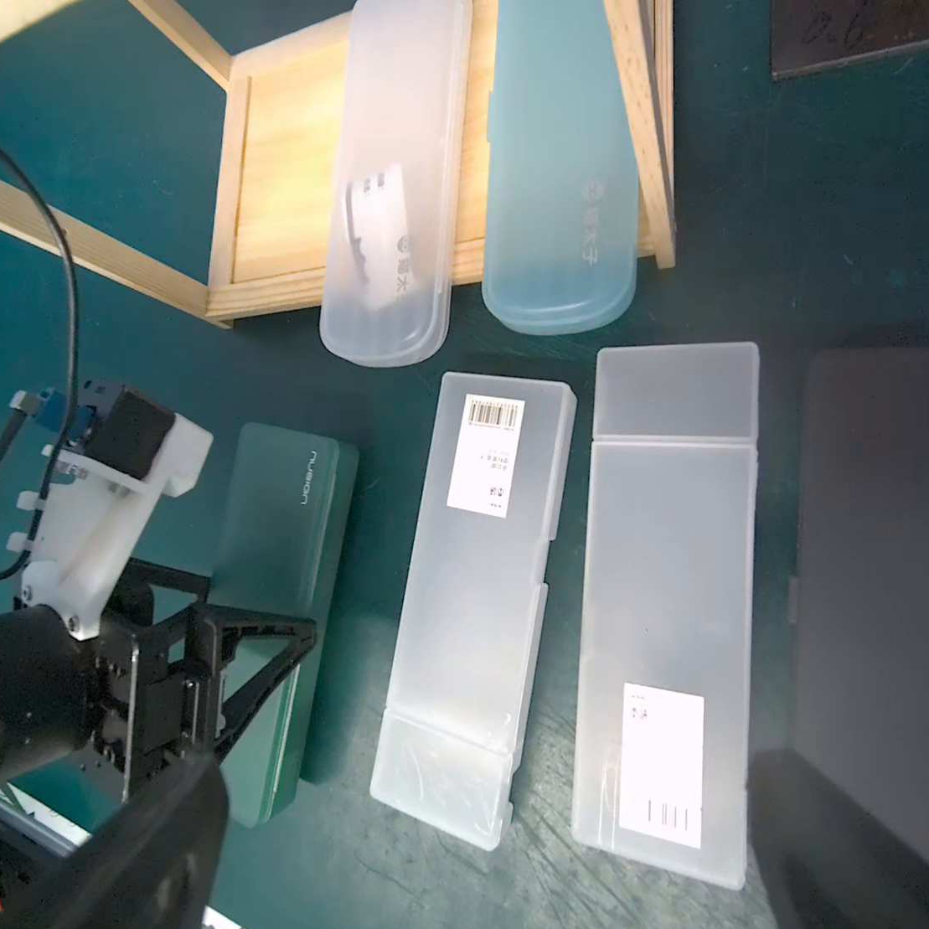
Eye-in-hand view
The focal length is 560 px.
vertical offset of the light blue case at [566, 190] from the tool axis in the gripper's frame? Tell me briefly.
Go 8.4 centimetres up.

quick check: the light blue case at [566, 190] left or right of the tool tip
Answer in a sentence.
From the hand's current position, the light blue case is to the right.

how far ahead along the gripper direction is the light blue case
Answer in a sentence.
Only counting the approach direction, the light blue case is forward of the fingertip plane by 24.1 centimetres.

